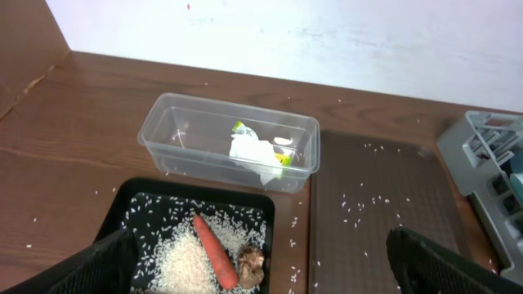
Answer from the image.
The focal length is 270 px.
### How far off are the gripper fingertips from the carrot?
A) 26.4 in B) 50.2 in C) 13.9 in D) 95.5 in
C

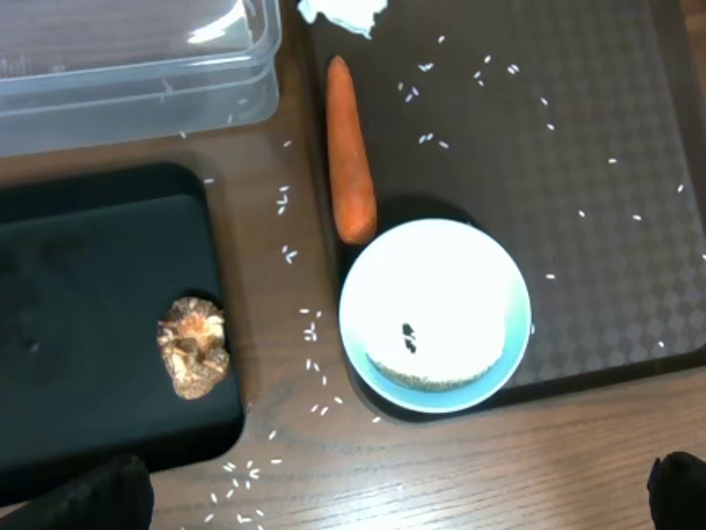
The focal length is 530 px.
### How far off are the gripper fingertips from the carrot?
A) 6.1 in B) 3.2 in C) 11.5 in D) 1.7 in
C

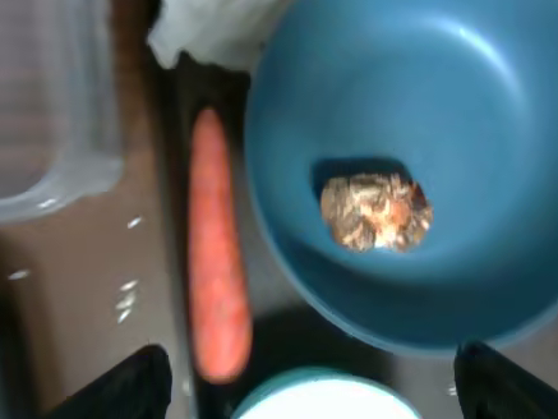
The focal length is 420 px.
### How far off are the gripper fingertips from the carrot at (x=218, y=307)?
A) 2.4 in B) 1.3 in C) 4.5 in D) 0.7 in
C

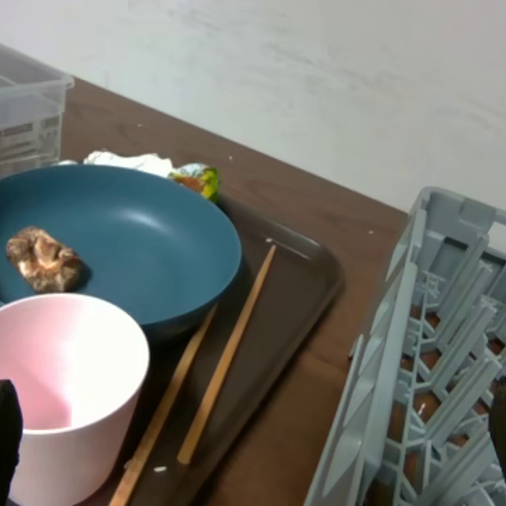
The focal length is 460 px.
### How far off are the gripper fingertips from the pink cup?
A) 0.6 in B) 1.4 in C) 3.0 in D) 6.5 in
D

